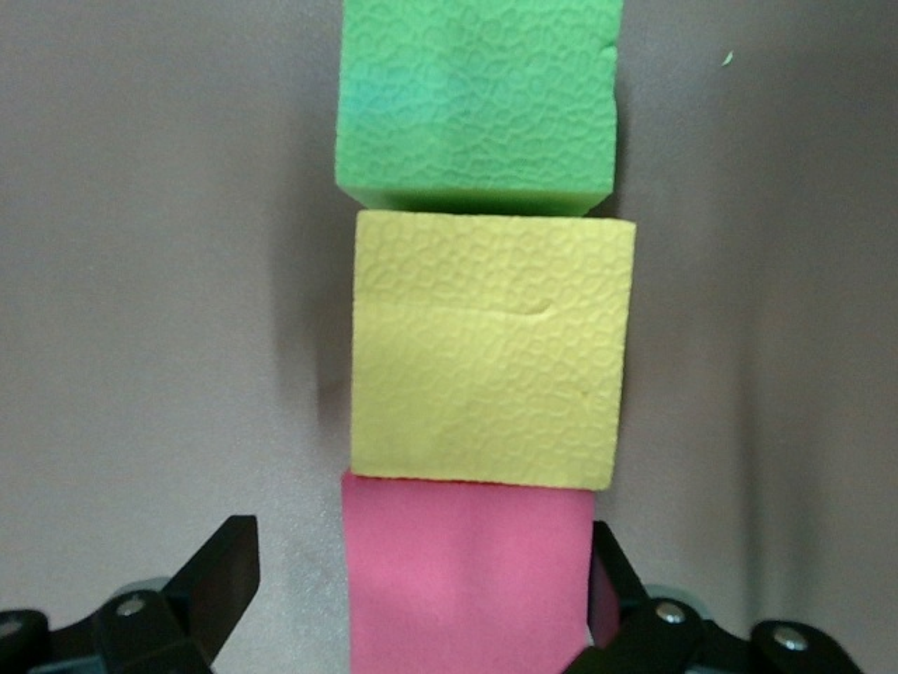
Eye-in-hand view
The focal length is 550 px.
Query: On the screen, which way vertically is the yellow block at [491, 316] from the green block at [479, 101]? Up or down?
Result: down
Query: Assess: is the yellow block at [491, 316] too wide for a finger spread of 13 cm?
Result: No
